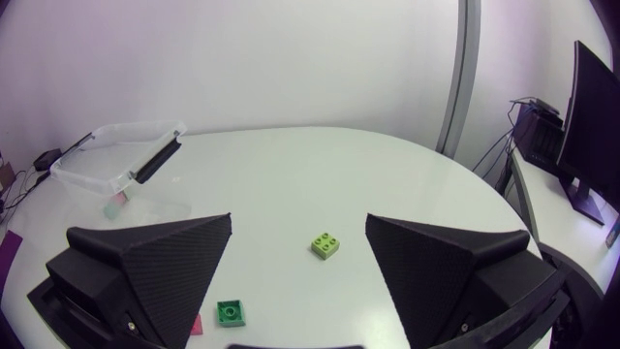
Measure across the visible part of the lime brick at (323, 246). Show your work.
Actual size: about 3.8 cm
Opposite edges: (316, 254), (334, 236)
Size in pixels = sqrt((334 - 316)^2 + (254 - 236)^2) = 25 px
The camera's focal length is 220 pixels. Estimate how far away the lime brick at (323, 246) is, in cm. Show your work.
Distance from the camera = focal length * actual size / size in pixels = 220 * 3.8 / 25 = 33.4 cm
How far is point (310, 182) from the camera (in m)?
0.48
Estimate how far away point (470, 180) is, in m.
0.46
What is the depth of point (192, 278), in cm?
6.4
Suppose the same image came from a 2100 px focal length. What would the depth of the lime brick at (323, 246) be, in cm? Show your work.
Distance from the camera = focal length * actual size / size in pixels = 2100 * 3.8 / 25 = 319.2 cm
